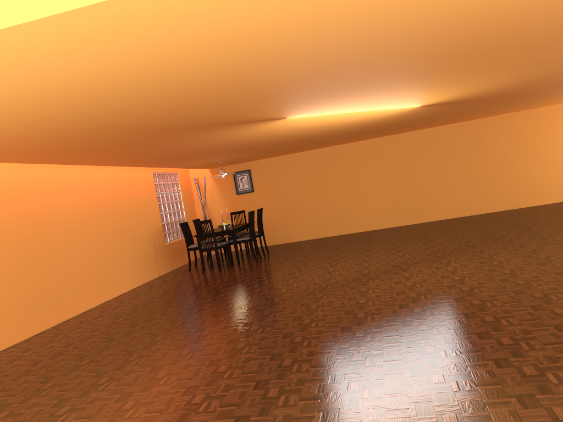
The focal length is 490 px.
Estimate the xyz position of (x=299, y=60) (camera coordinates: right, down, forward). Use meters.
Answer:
(0.10, -0.81, 2.63)

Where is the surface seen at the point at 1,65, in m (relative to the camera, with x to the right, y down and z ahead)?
(-1.11, -0.58, 1.93)

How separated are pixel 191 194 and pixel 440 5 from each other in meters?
8.13

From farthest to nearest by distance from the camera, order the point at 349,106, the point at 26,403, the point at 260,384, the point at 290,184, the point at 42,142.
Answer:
1. the point at 290,184
2. the point at 349,106
3. the point at 42,142
4. the point at 26,403
5. the point at 260,384

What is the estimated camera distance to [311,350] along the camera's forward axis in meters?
3.11

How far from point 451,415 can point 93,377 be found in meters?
2.39

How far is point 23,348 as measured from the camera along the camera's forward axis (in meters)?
4.52

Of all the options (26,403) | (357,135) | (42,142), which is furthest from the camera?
(357,135)

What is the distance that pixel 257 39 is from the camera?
216 cm

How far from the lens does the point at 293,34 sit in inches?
85.4

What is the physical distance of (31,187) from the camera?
535 cm

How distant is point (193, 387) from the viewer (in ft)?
9.29

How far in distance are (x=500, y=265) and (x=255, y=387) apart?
2.95 meters

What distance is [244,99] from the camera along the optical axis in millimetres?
3416

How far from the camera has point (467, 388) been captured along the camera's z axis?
223 centimetres

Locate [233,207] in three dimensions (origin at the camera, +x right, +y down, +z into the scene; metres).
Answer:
(-0.97, -0.06, 9.81)

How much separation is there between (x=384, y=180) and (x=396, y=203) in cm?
50

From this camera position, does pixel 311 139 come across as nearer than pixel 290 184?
Yes

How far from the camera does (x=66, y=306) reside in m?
5.60

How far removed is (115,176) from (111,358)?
3.92 m

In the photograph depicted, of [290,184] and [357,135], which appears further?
[290,184]

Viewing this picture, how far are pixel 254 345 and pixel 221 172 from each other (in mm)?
5324

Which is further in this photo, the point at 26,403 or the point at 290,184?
the point at 290,184
